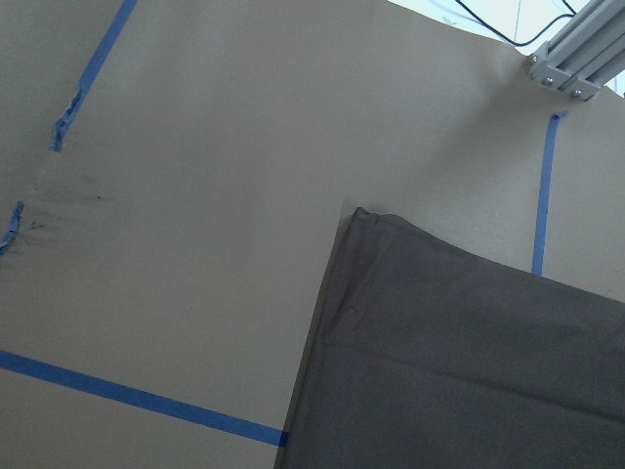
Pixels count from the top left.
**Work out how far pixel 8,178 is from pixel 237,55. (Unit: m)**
Roughly 0.201 meters

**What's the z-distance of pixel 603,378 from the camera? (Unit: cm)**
Roughly 36.8 centimeters

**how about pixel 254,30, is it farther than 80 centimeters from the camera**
No

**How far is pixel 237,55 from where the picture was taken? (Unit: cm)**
Roughly 38.8 centimeters

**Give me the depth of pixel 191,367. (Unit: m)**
Roughly 0.308 meters

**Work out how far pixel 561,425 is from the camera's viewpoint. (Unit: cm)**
Roughly 34.9 centimeters

